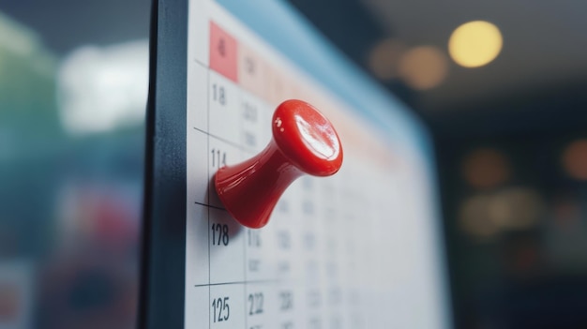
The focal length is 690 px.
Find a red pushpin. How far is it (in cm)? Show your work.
Location: (279, 163)
Endpoints: (228, 211), (327, 119)
Apparent size = sqrt((327 - 228)**2 + (211 - 119)**2) = 135 px
Physical size ~ 1.2 cm
Distance = focal length * physical size / apparent size = 690 * 1.2 / 135 = 6.1 cm
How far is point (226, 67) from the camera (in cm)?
7.1
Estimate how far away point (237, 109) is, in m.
0.071
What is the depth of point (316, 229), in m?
0.086
